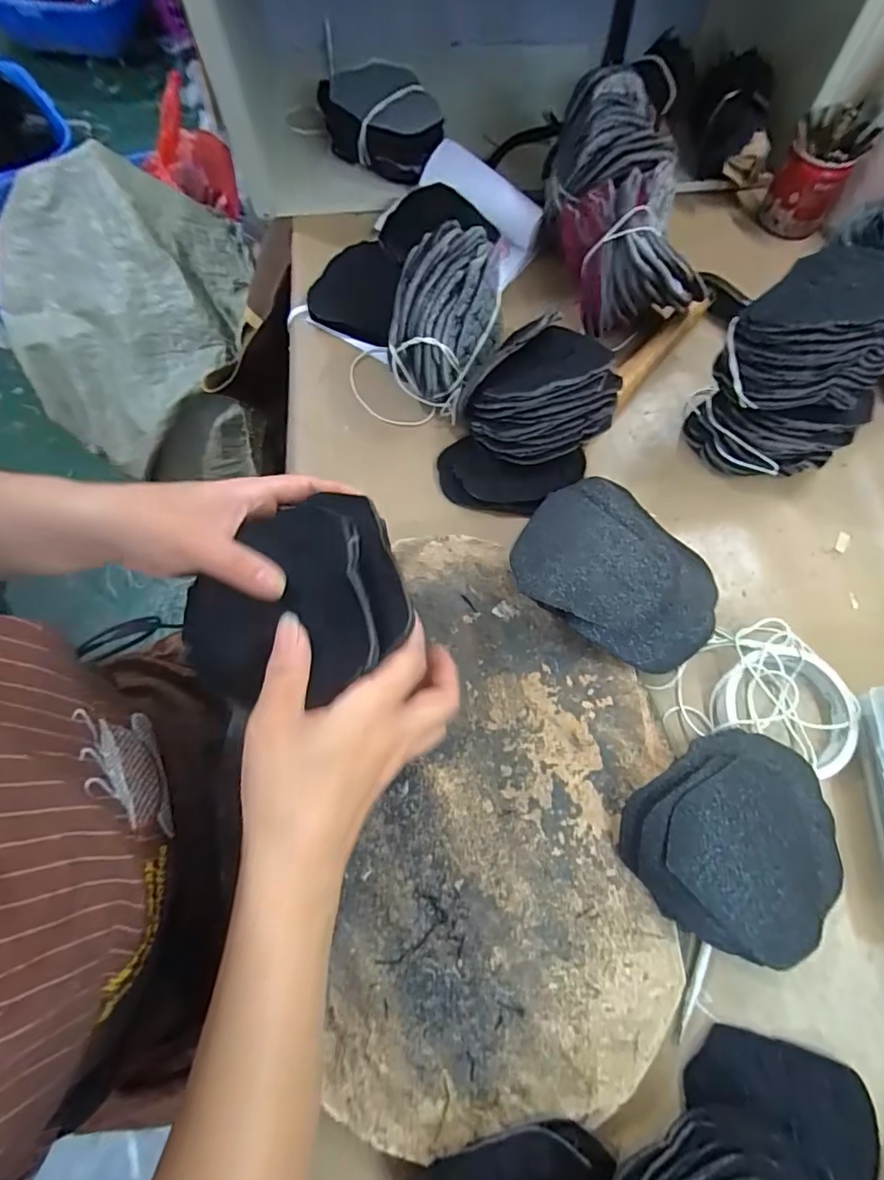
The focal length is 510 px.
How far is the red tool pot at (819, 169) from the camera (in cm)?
52.0
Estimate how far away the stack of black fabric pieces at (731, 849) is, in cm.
30.8
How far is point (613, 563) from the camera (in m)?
0.34
